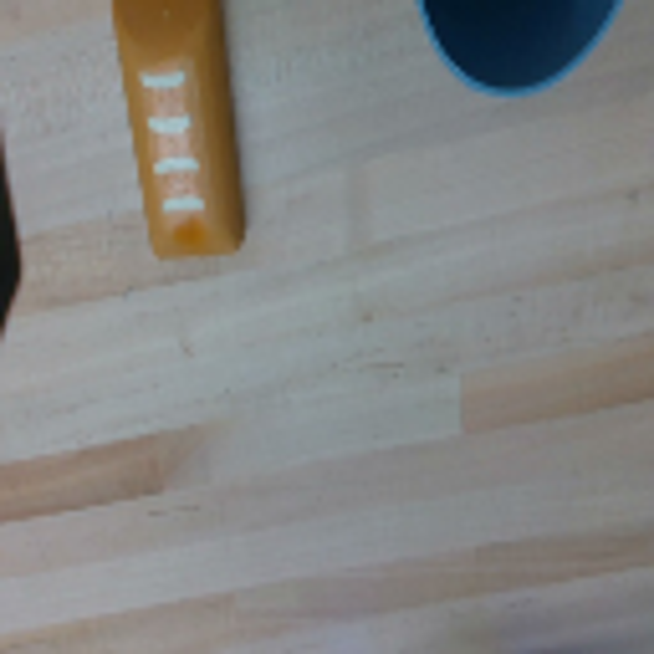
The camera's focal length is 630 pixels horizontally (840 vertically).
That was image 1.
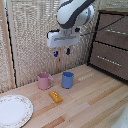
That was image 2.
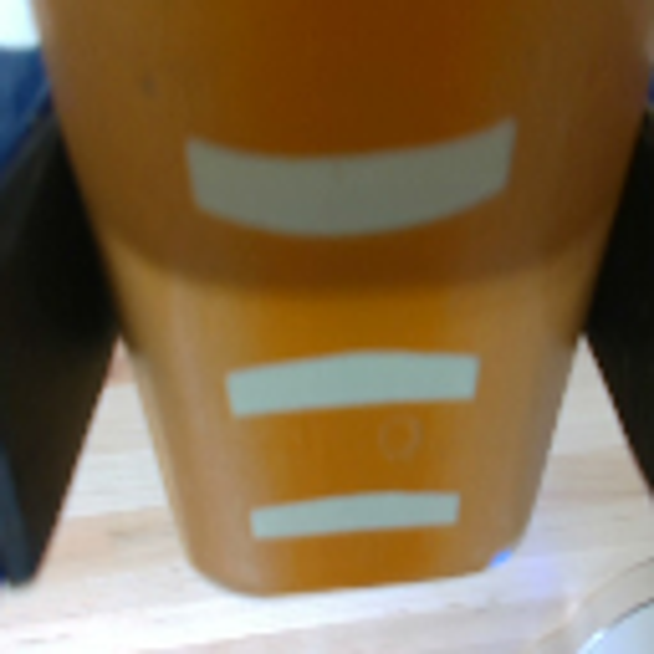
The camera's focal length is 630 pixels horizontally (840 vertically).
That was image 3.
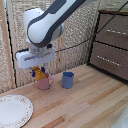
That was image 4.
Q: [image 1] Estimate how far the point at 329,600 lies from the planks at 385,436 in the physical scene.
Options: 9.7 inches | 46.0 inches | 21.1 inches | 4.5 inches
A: 4.5 inches
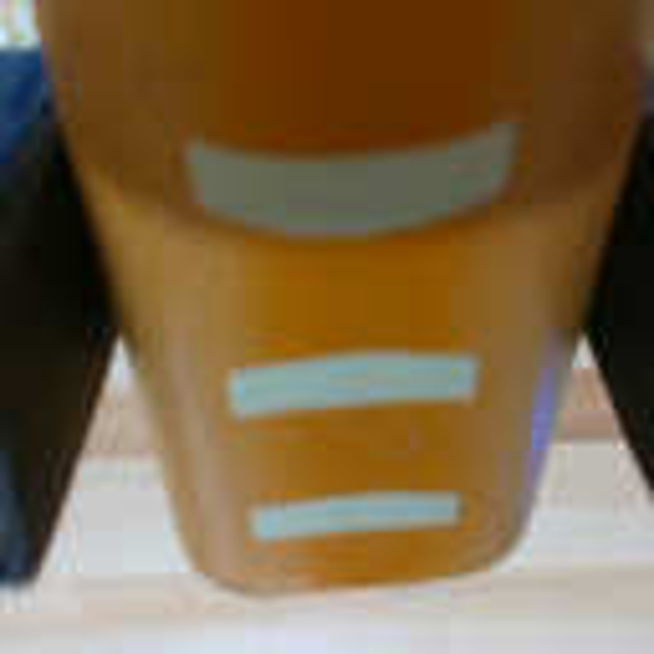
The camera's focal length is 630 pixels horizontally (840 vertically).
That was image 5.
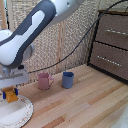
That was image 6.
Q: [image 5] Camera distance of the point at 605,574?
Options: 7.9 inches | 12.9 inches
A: 12.9 inches
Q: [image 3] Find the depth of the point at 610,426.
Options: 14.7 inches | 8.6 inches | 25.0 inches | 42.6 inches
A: 14.7 inches
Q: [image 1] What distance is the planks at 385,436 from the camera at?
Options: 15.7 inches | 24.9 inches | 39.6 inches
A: 15.7 inches
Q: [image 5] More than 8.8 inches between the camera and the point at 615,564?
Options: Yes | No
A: Yes
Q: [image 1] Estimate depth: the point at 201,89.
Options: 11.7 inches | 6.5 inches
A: 11.7 inches
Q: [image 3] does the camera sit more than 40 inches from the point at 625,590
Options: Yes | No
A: No
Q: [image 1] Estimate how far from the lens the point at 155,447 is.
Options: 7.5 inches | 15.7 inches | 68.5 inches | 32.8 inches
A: 15.7 inches
